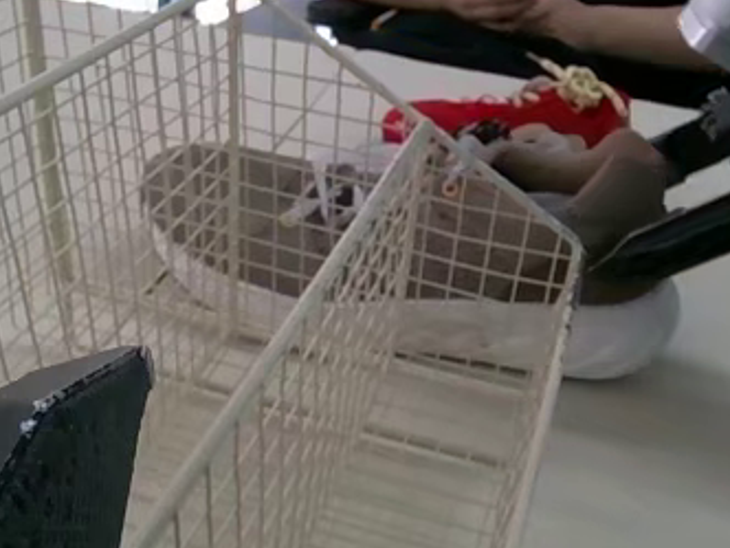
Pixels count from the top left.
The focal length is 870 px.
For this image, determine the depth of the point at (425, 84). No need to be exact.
0.71 m

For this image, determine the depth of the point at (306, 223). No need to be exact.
0.41 m

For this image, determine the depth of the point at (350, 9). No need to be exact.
1.09 m

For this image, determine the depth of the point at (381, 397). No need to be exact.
0.40 m

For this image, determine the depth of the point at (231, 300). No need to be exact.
0.40 m

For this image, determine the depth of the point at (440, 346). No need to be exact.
0.41 m

